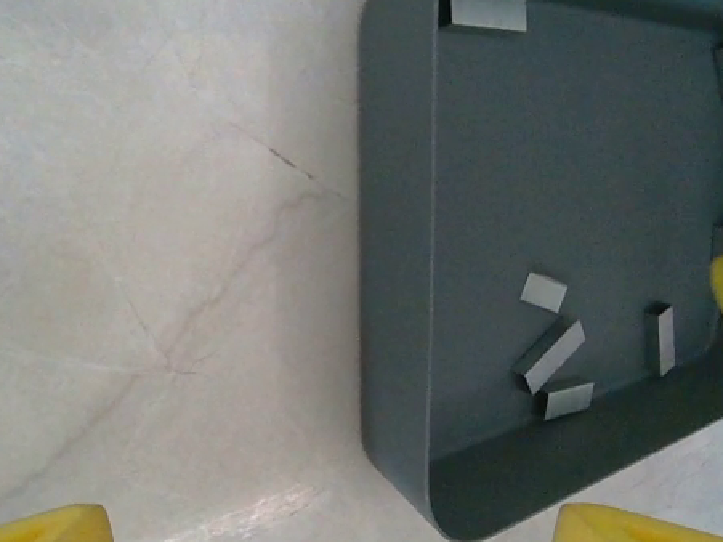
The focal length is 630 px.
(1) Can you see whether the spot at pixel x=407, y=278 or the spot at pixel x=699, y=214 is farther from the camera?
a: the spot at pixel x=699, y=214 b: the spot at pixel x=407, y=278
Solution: a
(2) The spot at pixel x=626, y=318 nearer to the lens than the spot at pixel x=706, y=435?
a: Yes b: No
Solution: a
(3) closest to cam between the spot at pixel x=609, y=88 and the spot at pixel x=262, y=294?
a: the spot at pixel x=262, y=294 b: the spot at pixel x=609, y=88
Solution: a
